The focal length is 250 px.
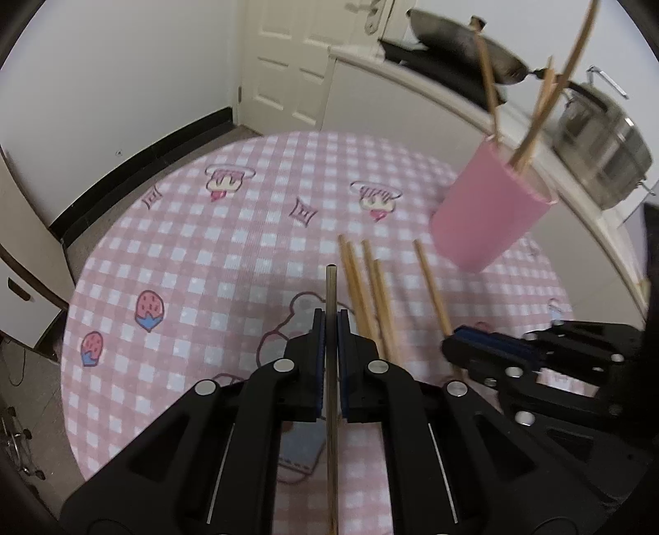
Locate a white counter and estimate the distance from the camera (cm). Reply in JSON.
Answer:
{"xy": [412, 78], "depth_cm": 36.1}

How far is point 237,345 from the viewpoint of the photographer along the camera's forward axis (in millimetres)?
154

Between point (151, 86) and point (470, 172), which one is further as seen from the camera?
point (151, 86)

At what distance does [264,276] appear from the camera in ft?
0.61

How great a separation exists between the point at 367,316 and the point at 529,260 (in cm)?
24.6

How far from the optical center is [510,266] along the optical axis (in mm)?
243

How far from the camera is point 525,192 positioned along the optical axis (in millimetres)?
139

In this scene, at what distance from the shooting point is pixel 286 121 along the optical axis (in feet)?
4.12

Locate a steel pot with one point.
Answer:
(606, 144)

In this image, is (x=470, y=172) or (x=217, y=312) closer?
(x=217, y=312)

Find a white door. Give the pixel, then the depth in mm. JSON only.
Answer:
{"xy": [288, 62], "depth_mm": 972}

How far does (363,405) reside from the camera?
0.07m

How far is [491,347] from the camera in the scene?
0.11m

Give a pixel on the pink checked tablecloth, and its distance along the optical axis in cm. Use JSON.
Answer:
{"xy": [185, 255], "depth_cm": 18.0}

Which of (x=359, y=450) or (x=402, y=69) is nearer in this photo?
(x=359, y=450)

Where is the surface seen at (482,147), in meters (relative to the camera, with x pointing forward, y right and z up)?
(0.166, 0.121, 0.085)

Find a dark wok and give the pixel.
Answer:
(453, 45)

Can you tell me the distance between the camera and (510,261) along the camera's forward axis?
0.25 meters

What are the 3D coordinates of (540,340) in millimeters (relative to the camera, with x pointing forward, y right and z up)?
(100, 117, -49)

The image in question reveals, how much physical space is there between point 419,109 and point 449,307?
14.48 inches

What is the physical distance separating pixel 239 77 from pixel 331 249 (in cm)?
154.1

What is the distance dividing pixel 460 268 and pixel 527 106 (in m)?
0.80
